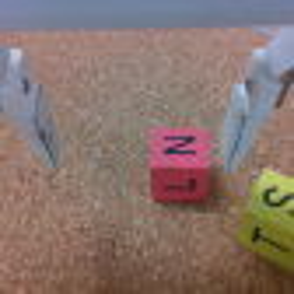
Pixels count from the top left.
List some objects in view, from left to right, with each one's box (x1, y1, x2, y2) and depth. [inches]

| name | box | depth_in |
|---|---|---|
| red letter block | [150, 130, 210, 200] | 8.6 |
| yellow letter block | [238, 168, 294, 270] | 7.5 |

